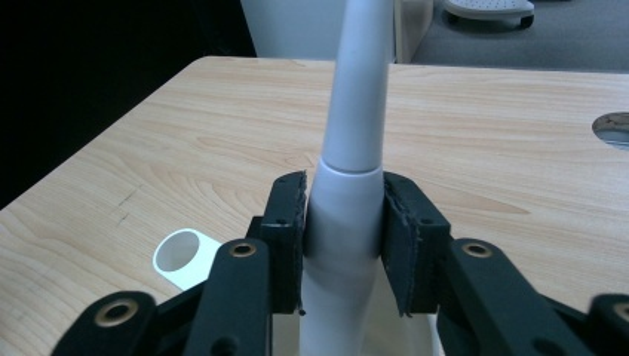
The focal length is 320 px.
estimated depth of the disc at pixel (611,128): 26 cm
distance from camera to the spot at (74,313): 24 cm
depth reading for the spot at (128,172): 35 cm
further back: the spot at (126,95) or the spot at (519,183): The spot at (126,95)
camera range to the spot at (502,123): 28 cm
